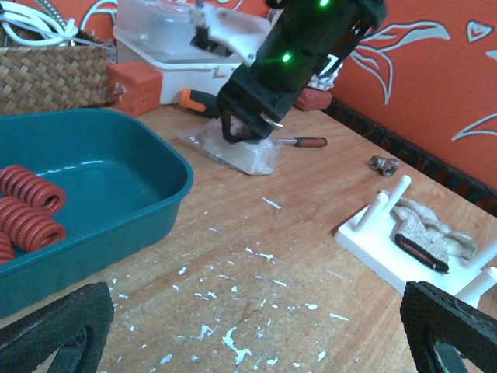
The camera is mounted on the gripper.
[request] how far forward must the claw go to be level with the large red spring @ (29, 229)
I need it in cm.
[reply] 11.9 cm.
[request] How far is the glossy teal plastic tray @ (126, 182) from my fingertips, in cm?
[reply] 28.0 cm.
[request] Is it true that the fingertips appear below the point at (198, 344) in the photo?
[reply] No.
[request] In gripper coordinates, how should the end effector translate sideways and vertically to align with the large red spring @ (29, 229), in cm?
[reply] Left 17.2 cm / down 5.4 cm.
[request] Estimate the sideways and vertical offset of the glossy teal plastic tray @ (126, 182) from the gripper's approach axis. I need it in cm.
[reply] Left 14.4 cm / down 6.4 cm.
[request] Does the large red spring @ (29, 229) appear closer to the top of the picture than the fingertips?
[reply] Yes.
